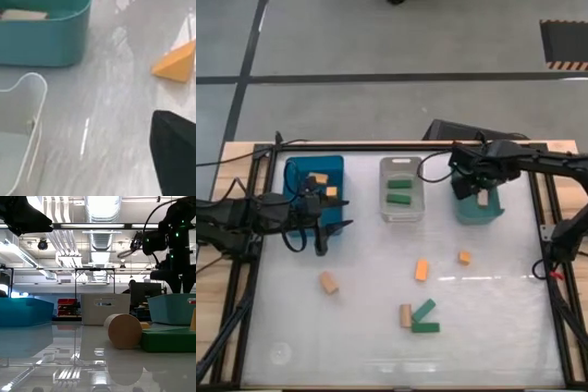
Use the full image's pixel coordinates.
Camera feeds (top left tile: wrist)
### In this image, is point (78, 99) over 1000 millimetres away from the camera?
no

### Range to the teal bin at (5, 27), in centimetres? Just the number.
46.1

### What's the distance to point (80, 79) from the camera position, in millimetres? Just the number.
508

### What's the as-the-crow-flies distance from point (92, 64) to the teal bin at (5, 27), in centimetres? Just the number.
12.4

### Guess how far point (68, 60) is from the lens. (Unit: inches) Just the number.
19.9

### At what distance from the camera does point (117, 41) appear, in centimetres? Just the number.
56.1

